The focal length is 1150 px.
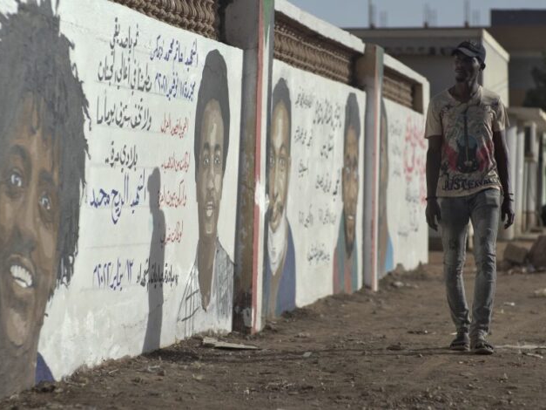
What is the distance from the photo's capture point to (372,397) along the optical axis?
5693 mm

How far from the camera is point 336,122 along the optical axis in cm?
1111

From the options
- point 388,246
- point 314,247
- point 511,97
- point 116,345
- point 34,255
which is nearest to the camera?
point 34,255

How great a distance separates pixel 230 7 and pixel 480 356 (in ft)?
10.1

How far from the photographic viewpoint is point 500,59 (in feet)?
108

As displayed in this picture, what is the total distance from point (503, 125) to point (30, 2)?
333cm

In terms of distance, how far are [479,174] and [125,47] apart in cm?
233

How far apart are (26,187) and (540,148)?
1330 inches

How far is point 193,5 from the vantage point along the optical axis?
763cm

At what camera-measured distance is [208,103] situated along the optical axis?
7.59 metres

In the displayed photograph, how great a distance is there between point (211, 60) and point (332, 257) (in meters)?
3.88

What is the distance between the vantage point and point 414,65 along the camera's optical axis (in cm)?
2322

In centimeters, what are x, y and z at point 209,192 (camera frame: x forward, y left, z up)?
(765, 42, 8)

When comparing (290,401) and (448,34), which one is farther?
(448,34)

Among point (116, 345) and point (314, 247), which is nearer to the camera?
point (116, 345)

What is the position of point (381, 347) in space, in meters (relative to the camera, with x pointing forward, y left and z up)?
(7.60, -0.72, -0.94)

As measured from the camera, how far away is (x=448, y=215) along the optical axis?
23.6 feet

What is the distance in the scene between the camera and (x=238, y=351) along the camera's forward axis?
7326 mm

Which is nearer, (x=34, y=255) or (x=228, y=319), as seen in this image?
(x=34, y=255)

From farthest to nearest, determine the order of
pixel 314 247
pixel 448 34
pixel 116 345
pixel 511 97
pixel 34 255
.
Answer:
pixel 511 97
pixel 448 34
pixel 314 247
pixel 116 345
pixel 34 255

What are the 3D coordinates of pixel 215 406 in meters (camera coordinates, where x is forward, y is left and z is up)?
(5.44, 0.27, -0.95)

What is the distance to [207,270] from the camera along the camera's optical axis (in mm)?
7678

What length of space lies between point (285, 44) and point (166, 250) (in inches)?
127
